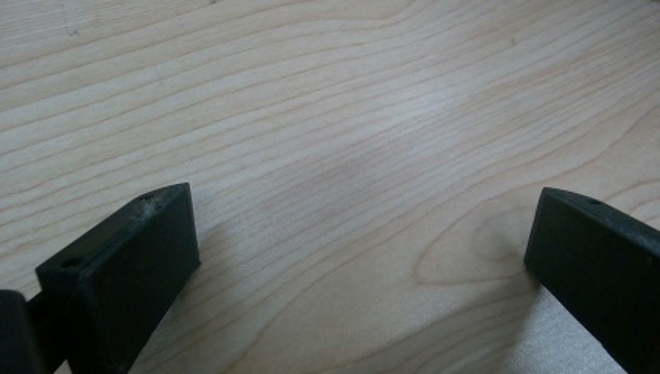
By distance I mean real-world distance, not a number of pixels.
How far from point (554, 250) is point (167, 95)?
126 mm

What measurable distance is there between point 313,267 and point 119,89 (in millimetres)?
96

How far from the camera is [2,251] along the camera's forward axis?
9.6cm

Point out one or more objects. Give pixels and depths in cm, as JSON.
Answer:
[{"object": "desk", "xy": [327, 94], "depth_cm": 12.0}]

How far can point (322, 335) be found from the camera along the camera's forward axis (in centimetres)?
8.7

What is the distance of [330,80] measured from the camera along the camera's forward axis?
0.123 meters

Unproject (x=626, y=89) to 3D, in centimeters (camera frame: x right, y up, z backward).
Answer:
(10.8, 3.6, -12.2)

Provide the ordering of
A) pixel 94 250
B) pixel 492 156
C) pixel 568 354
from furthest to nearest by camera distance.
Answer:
pixel 492 156 > pixel 568 354 > pixel 94 250

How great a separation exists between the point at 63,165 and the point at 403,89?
11.7 centimetres

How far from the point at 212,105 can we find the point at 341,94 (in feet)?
0.150

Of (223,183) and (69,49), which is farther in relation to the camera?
(69,49)

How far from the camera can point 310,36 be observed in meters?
0.132

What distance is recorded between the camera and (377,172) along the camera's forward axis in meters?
0.107

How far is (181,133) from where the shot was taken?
4.46 inches

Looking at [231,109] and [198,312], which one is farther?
[231,109]

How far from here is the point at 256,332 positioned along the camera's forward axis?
0.088 m

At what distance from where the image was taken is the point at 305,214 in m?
0.101

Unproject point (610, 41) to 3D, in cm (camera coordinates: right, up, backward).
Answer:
(11.1, 5.8, -13.2)
